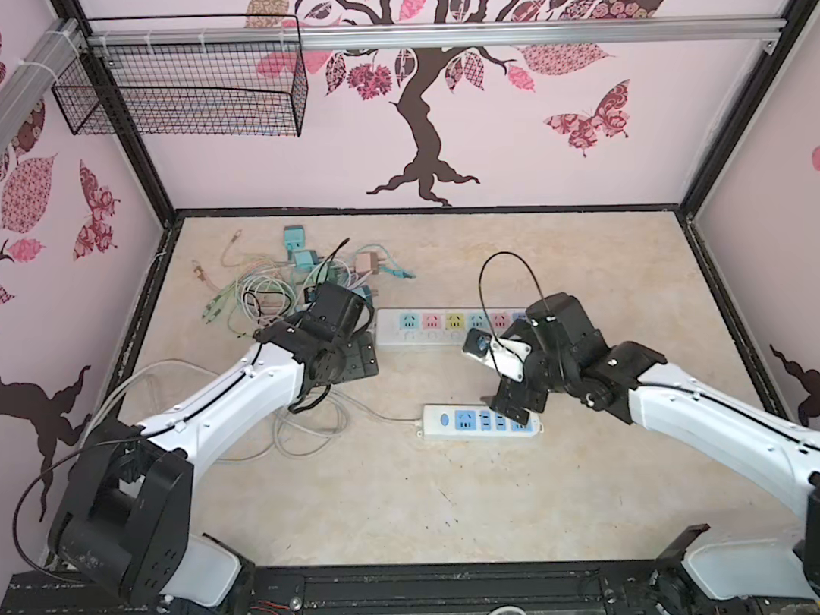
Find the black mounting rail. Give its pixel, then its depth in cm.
(558, 601), 76.6 cm
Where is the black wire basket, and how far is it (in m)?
(236, 75), 0.968 m
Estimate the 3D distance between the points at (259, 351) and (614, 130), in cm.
90.3
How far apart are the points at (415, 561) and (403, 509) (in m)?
0.072
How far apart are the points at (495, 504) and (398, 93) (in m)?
0.748
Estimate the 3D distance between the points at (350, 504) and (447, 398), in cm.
23.4
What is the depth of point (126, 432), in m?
0.453
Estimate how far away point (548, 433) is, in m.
0.912
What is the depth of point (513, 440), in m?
0.893
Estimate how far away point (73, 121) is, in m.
0.869
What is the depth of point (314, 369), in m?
0.626
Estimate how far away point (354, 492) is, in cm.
85.6
